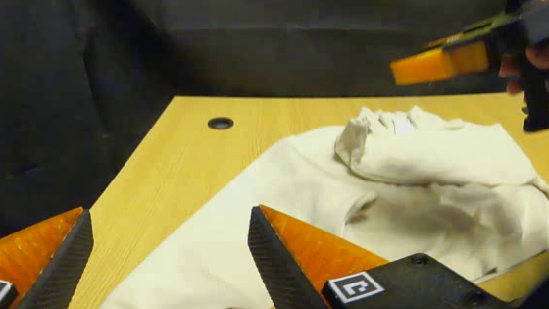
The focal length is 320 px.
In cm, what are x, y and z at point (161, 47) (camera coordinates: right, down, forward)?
(-26.9, -29.2, 67.9)

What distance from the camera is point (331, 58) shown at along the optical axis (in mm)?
707

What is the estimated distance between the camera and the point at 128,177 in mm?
440

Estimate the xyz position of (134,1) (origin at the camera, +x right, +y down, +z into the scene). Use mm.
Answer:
(-309, -396, 585)

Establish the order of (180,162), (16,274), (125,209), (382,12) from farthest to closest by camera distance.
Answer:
(382,12) > (180,162) > (125,209) > (16,274)

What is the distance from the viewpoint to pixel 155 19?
2.058ft

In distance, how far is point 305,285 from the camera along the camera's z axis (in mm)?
97

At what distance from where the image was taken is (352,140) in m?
0.480

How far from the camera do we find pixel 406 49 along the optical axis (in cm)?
68.9

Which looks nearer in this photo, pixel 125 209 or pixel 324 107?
pixel 125 209

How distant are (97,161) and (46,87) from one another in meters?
0.292

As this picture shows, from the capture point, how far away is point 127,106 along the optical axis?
765mm

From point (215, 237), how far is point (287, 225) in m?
0.226

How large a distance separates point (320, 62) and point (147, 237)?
57.4cm

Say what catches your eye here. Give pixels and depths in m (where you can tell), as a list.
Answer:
- light wooden table [177, 154]: 0.514 m
- cream garment [334, 204]

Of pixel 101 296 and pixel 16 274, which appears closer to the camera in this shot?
pixel 16 274

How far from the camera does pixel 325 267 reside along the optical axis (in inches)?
4.28

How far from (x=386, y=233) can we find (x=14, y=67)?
2.556 ft
